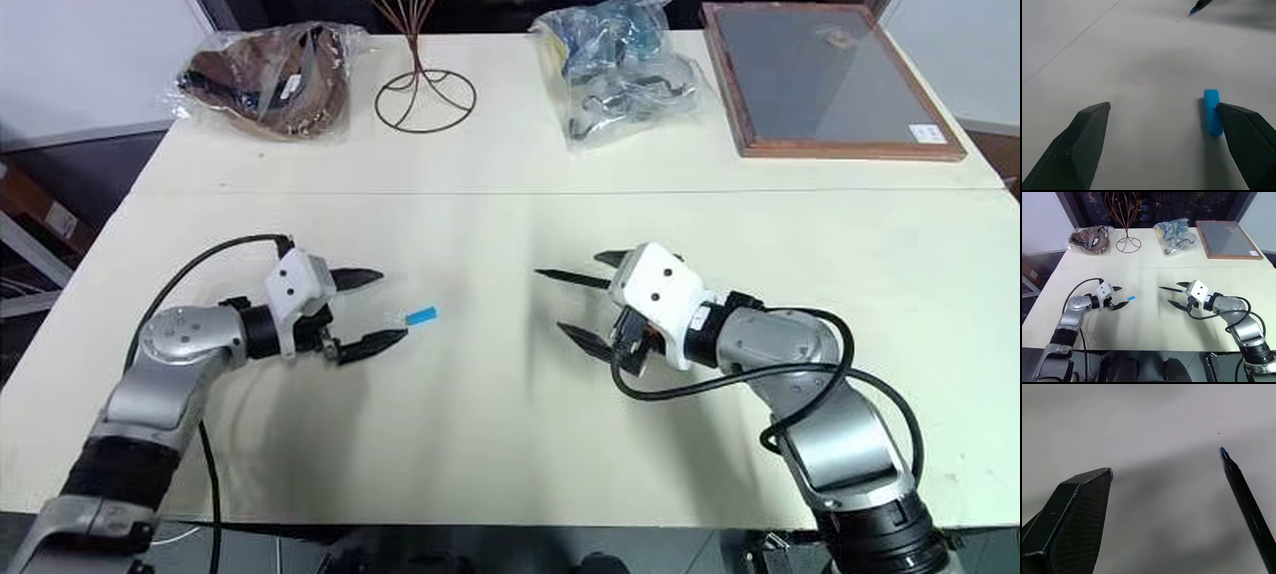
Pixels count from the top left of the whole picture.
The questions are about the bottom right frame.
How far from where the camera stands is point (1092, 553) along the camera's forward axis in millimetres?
84

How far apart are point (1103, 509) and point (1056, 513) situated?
1.11 inches

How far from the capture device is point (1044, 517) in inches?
2.67

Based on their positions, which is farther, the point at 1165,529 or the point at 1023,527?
the point at 1165,529

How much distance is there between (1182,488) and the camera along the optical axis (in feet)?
0.64

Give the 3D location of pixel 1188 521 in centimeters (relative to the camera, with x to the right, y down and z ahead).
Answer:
(2.6, 2.8, 18.2)

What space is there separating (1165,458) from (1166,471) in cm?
1.2

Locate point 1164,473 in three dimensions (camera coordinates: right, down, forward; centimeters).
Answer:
(1.2, -0.4, 20.0)

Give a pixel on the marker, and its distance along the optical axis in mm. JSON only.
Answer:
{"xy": [1256, 523], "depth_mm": 186}

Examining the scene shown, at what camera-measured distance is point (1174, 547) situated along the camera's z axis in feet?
0.56

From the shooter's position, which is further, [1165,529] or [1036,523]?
[1165,529]

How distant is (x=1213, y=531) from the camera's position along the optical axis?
0.599 ft

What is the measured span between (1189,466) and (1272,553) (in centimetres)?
8.4

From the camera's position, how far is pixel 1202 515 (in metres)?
0.19

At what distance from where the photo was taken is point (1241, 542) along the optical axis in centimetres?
18.3

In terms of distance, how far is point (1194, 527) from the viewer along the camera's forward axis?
0.18 metres

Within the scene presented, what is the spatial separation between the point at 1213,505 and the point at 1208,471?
3.0 centimetres
